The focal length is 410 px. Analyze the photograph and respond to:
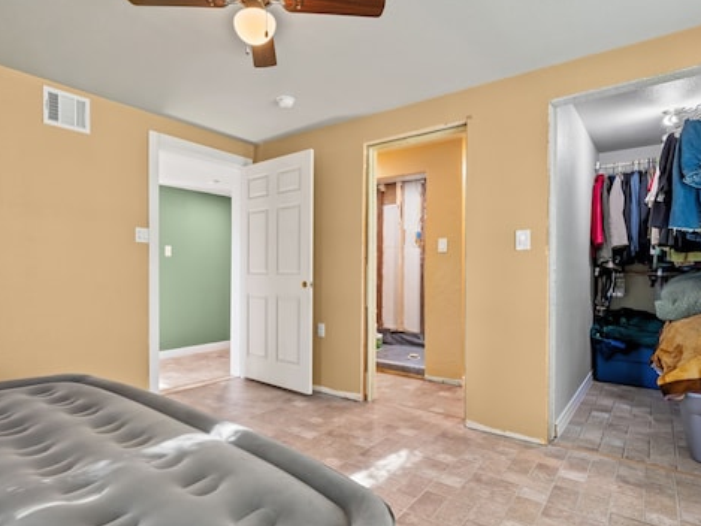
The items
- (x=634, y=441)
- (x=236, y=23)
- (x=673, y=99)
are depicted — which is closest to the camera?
(x=236, y=23)

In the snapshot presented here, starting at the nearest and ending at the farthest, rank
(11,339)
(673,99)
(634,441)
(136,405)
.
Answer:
(136,405), (11,339), (634,441), (673,99)

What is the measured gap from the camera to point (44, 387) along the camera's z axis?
4.99ft

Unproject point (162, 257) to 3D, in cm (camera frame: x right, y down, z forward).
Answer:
(-238, -6, 486)

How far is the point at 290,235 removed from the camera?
3.59 meters

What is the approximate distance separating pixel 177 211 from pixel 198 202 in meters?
0.36

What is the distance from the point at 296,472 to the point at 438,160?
362 cm

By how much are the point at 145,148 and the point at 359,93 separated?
1.71m

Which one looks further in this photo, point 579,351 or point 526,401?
point 579,351

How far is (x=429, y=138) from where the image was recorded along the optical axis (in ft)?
10.6

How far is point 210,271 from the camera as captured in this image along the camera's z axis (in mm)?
5463

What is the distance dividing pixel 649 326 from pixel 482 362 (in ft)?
7.07

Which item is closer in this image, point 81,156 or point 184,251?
point 81,156

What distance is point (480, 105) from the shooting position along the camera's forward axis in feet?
9.58

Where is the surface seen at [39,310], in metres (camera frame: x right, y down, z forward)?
(-2.07, 0.31, 2.46)

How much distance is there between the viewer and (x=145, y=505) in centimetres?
78

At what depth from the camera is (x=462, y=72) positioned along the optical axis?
2709mm

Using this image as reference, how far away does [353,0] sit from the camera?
1.66 metres

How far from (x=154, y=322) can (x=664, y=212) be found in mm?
3605

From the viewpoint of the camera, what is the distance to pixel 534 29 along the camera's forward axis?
2.27 meters

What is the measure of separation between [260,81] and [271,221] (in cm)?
134

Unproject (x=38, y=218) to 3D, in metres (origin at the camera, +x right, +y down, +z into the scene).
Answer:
(-2.08, -0.29, 2.47)

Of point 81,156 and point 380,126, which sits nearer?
point 81,156
